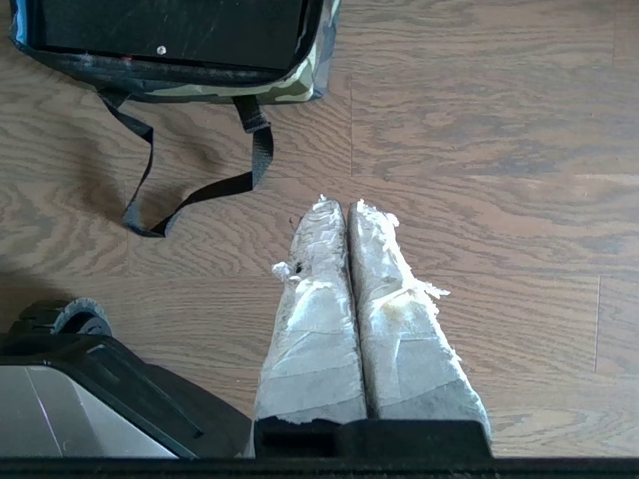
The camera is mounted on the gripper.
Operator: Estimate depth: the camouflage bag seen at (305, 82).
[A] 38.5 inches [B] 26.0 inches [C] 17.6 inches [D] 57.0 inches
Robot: [C] 17.6 inches
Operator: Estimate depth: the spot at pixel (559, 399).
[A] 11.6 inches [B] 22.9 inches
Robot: [B] 22.9 inches
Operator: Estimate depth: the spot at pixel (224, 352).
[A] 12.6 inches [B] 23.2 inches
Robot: [B] 23.2 inches
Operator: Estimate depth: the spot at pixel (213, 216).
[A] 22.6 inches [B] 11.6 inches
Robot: [A] 22.6 inches
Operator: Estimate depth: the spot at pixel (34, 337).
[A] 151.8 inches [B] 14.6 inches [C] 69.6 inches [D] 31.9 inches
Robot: [B] 14.6 inches
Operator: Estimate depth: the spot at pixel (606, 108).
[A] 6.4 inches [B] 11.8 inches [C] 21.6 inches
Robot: [C] 21.6 inches
